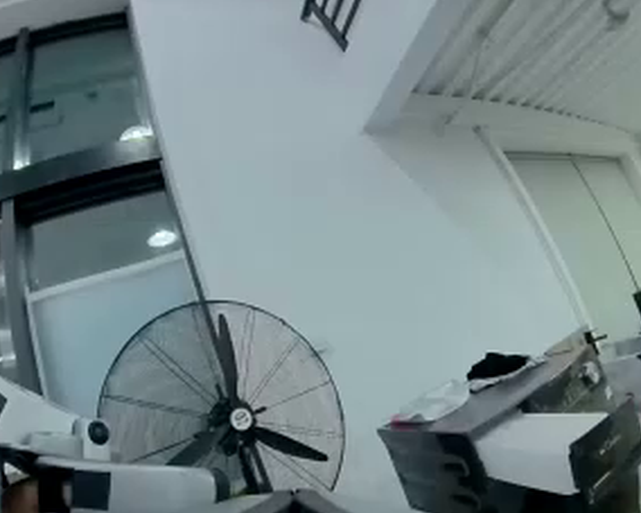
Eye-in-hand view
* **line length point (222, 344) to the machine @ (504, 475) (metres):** 0.85
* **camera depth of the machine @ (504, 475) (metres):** 0.60
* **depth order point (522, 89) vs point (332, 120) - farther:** point (522, 89)
